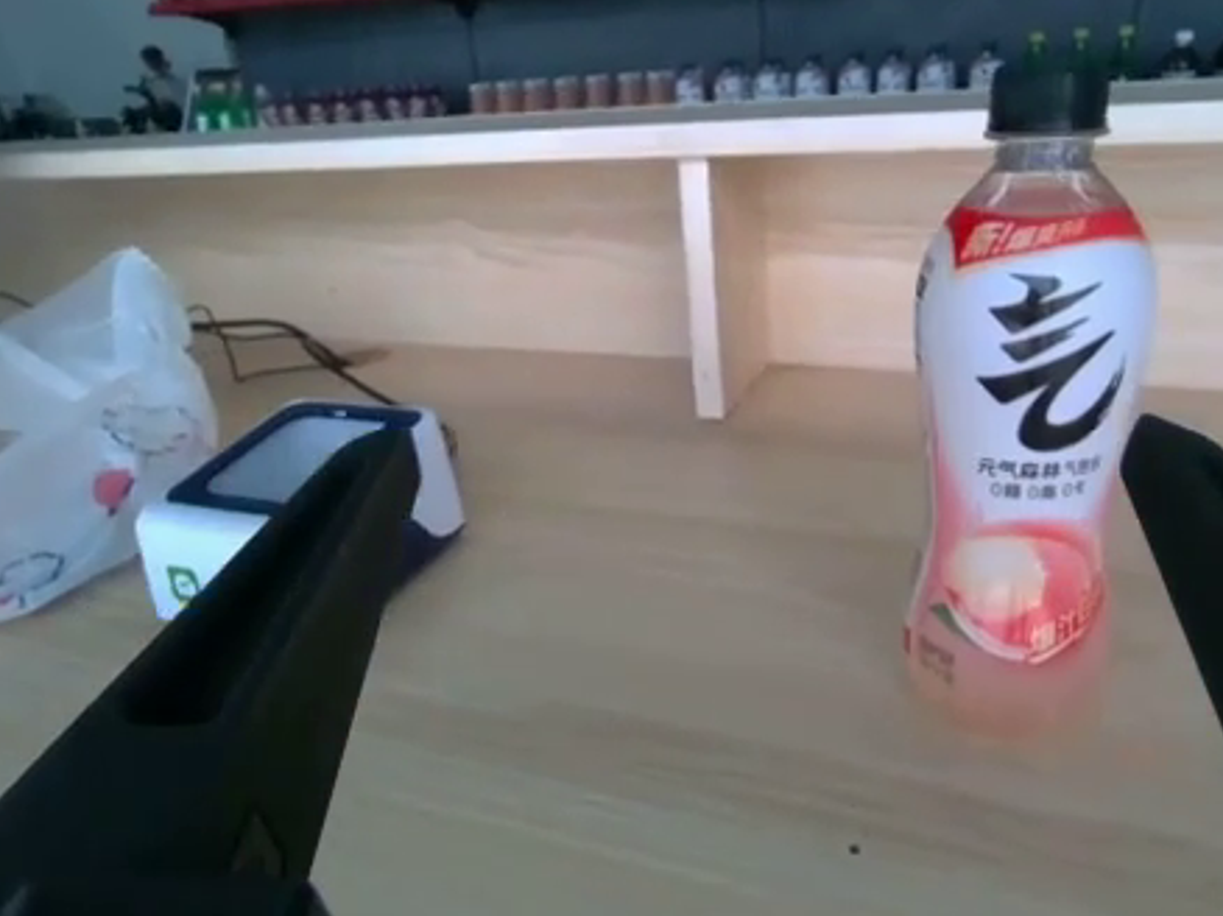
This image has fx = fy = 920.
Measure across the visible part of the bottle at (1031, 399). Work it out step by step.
Actual size ~ 19.6 cm
Opposite edges: (1018, 731), (1044, 72)
Apparent size = sqrt((1044 - 1018)**2 + (731 - 72)**2) = 660 px
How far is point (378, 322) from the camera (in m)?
0.784
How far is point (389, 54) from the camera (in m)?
2.371
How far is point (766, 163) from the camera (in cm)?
57.5
